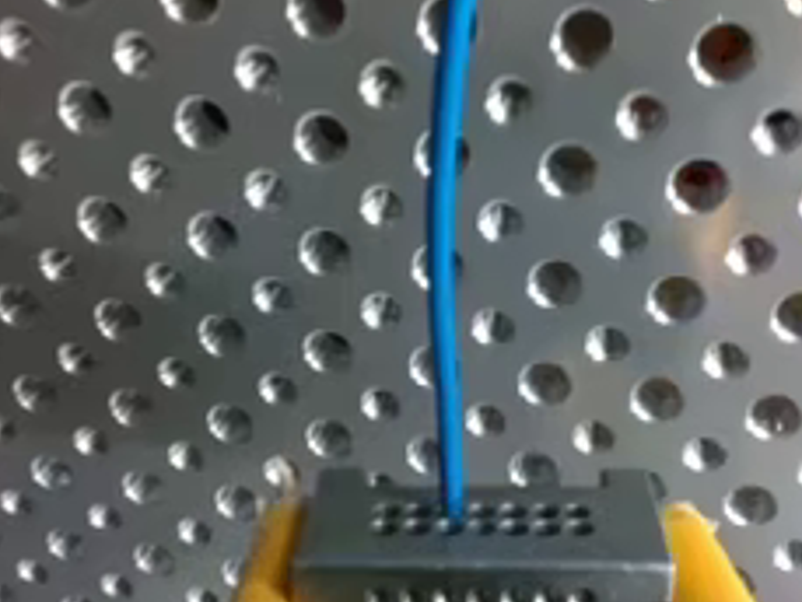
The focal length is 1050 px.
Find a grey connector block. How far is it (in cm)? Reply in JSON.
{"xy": [530, 575], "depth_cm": 11.3}
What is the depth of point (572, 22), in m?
0.156
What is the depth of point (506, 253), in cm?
17.5
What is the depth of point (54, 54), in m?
0.170
